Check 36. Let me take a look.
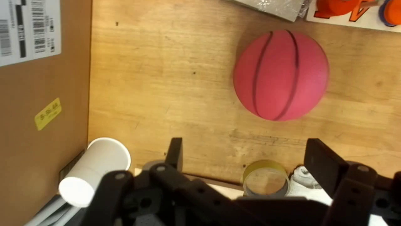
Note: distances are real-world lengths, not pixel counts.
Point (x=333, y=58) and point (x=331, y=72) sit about 20 millimeters from each other.
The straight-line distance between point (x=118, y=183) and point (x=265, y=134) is 340 millimeters.
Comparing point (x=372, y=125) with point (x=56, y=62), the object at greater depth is point (x=372, y=125).
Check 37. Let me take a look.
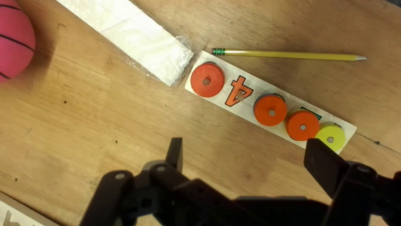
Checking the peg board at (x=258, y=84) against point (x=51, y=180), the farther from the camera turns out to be point (x=51, y=180).
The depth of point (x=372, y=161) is 300 millimeters.
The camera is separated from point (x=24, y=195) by 385 millimeters.
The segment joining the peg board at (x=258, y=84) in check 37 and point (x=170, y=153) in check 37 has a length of 183 millimeters.
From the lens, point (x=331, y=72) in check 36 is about 354 millimeters away.
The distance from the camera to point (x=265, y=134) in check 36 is 407 millimeters.
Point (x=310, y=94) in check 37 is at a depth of 289 millimeters.
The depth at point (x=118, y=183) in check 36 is 102 millimeters.
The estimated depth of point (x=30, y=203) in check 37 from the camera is 388 millimeters.
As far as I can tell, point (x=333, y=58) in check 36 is 347 millimeters from the camera.
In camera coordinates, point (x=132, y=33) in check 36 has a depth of 369 millimeters.
